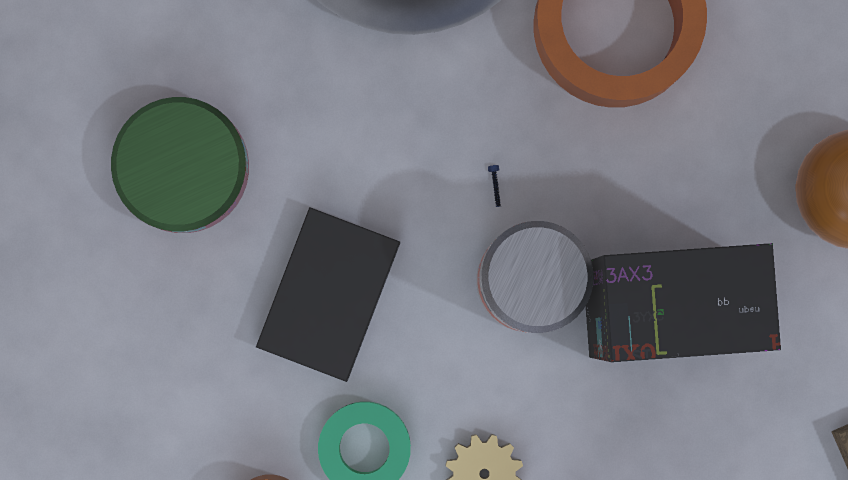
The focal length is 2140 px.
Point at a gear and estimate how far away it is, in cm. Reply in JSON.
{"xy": [484, 459], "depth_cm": 135.1}
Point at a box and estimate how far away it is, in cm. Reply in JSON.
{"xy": [328, 294], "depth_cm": 134.8}
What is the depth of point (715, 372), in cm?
137.0
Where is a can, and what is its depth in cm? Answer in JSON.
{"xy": [179, 165], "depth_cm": 134.0}
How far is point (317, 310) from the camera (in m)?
1.35
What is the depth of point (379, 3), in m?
1.36
